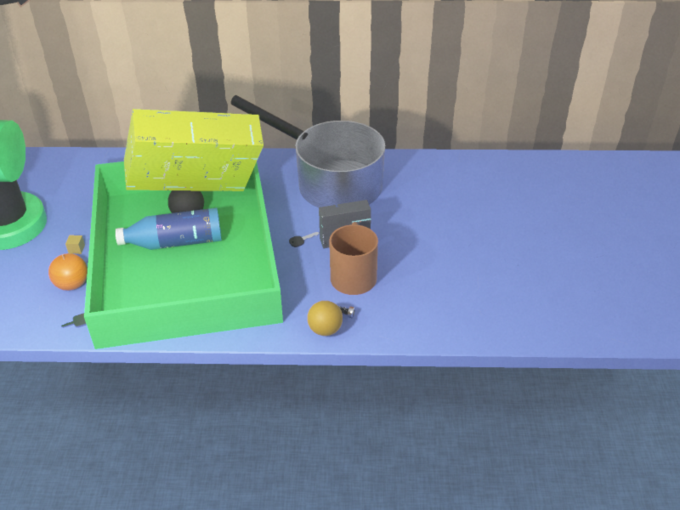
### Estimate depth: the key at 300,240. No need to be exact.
Around 1.4 m

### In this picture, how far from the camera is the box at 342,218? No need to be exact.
Around 1.4 m

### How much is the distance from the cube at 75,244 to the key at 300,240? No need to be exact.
Around 0.4 m

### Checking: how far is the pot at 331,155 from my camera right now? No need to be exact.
Around 1.6 m

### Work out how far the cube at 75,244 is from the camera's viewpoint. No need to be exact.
Around 1.4 m

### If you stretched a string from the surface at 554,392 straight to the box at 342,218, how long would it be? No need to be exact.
Around 1.2 m

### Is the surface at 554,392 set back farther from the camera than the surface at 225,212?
Yes

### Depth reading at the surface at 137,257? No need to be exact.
Around 1.4 m

